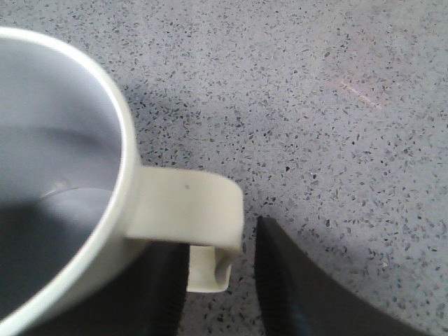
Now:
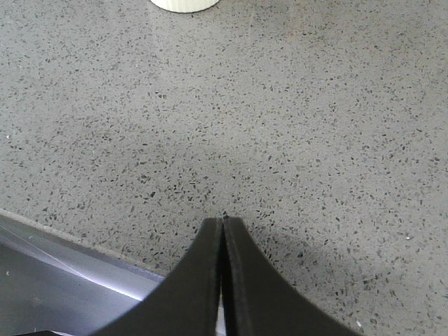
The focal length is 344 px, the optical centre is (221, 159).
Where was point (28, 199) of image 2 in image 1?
out of view
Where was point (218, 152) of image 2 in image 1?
out of view
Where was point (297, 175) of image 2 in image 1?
out of view
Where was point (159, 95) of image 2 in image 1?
out of view
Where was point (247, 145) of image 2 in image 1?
out of view
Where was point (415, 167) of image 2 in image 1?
out of view
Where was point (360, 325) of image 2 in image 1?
out of view
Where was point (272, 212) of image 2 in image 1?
out of view
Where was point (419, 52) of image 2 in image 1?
out of view
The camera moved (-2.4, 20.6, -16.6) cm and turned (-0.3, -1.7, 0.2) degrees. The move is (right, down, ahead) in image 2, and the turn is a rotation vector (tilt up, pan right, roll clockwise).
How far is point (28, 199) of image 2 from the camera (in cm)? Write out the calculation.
In image 1: out of view, so can't triangulate
Depth by eye: about 22.3 cm
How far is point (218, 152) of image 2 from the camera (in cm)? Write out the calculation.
In image 1: out of view, so can't triangulate
Depth by eye: about 23.9 cm
